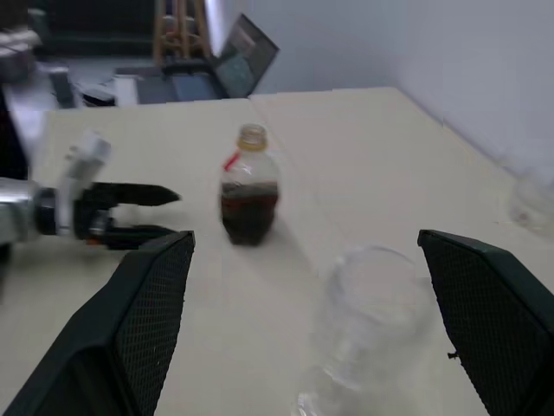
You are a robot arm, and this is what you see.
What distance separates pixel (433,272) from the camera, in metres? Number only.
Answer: 0.096
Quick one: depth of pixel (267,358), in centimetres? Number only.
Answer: 32.3
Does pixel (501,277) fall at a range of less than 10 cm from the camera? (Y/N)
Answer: Y.
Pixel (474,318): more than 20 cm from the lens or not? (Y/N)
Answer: N.
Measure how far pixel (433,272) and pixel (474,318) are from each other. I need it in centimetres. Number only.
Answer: 2.1
